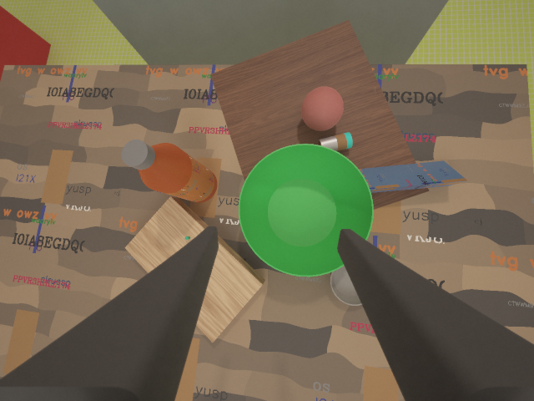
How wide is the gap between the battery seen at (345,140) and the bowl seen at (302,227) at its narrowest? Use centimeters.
3.2
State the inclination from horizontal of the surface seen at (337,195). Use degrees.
53
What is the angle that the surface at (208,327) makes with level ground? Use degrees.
0
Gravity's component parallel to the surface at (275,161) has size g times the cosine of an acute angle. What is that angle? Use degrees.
18
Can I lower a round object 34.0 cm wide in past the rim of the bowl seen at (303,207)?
no
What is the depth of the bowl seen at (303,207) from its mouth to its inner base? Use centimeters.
7.0
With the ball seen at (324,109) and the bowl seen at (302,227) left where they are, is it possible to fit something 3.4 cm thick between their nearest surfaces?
yes
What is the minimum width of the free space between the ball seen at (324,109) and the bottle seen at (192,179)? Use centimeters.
17.9
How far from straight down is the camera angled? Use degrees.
10
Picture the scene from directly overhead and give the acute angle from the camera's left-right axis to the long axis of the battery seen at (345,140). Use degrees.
12
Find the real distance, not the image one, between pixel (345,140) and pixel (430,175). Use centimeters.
13.6
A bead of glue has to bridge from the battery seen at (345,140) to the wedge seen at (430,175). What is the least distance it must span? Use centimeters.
3.8
